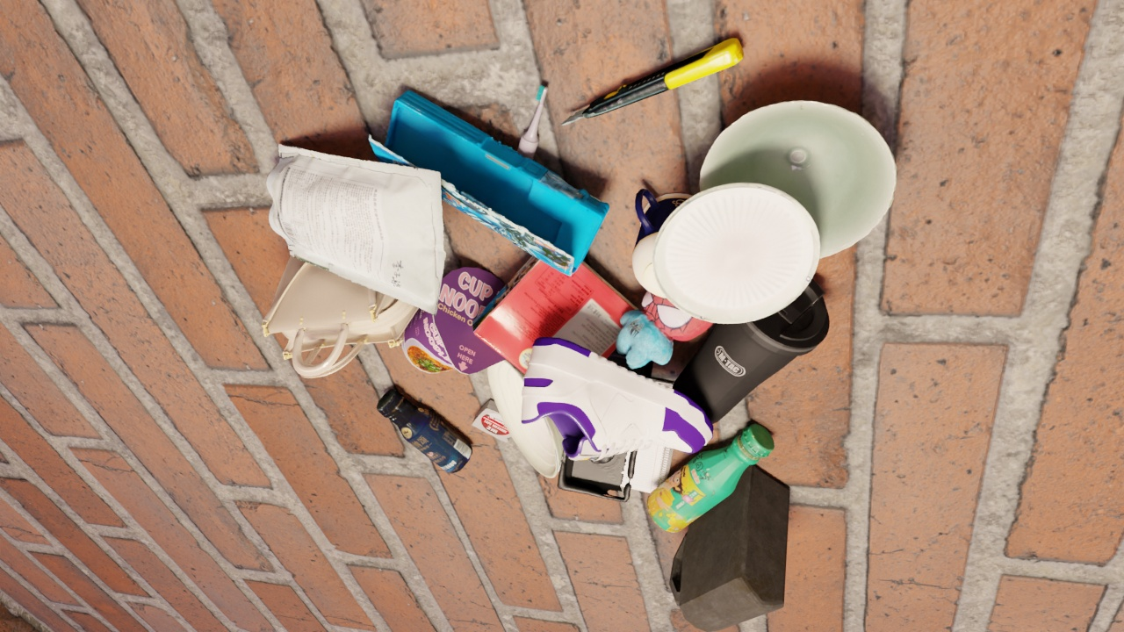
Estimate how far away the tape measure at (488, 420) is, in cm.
116.8
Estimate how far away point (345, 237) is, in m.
0.841
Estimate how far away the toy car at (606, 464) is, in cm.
101.6
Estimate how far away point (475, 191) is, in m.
0.787
